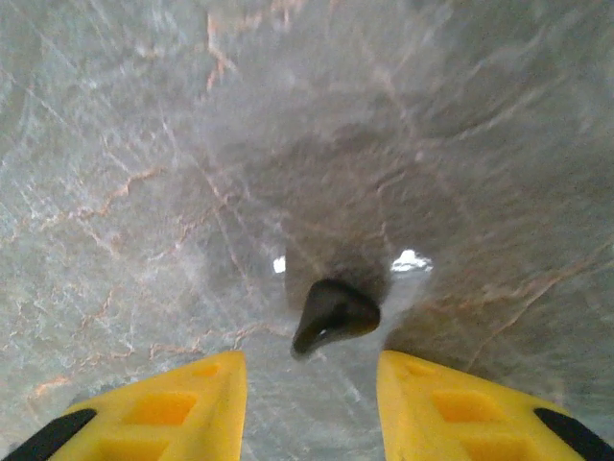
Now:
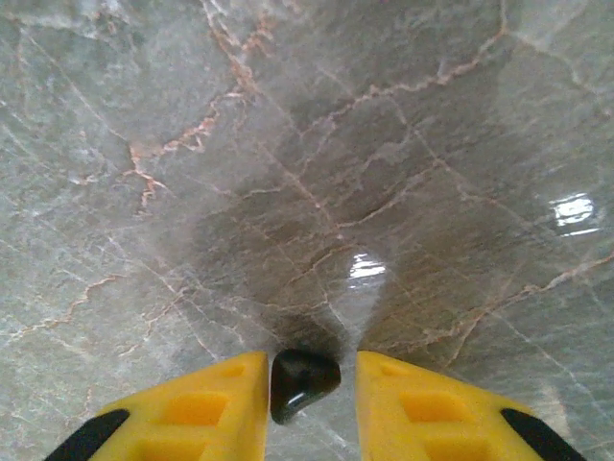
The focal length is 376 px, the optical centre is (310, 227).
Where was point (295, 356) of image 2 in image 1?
[334, 289]
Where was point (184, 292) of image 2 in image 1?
[229, 199]
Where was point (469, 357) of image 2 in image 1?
[528, 326]
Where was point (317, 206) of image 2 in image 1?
[402, 115]
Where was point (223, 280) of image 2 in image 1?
[273, 191]
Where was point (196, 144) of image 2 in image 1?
[282, 19]
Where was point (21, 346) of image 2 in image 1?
[54, 233]
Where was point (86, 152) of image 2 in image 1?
[160, 17]
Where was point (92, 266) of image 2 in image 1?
[140, 154]
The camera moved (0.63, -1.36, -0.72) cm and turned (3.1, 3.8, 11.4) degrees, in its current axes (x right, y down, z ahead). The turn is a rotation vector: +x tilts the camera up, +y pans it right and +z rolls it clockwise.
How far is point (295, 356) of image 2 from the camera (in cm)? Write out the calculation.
In image 1: (334, 289)
Lens distortion: small
Without the rotation = (334, 289) rotated by (-3.1, -3.8, -11.4) degrees = (323, 306)
Parallax in y = 306 - 356 = -50 px
Pixels from centre = 306 - 227 = 79 px
Depth = (focal length * move down - pixels from centre * move ahead) / parallax = (376 * (-1.36) - 79 * (-0.72)) / (-50) = (-511.36 - (-56.88)) / (-50) = -454.48 / (-50) = 9.1 cm
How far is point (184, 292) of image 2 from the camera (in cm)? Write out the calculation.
In image 1: (229, 199)
Lens distortion: small
Without the rotation = (229, 199) rotated by (-3.1, -3.8, -11.4) degrees = (201, 238)
Parallax in y = 238 - 292 = -54 px
Pixels from centre = 238 - 227 = 11 px
Depth = (focal length * move down - pixels from centre * move ahead) / parallax = (376 * (-1.36) - 11 * (-0.72)) / (-54) = (-511.36 - (-7.92)) / (-54) = -503.44 / (-54) = 9.3 cm
